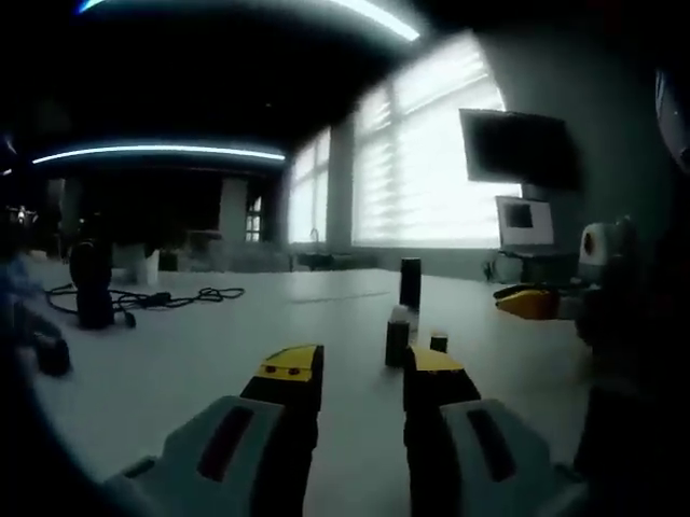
1. What depth would a depth sensor at the camera report for the surface at (359, 241)? In mm, please. Say it as you would aloud.
Two thousand four hundred thirty millimetres.
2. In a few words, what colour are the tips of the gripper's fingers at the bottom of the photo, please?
Yellow and black
3. How far from the camera would you say the spot at (410, 283) is? In mm, please. Say it as you would aloud.
Three hundred fifty-five millimetres.
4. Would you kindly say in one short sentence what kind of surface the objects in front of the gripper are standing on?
They are standing on a pale, smooth tabletop.
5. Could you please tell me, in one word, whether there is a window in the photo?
Yes
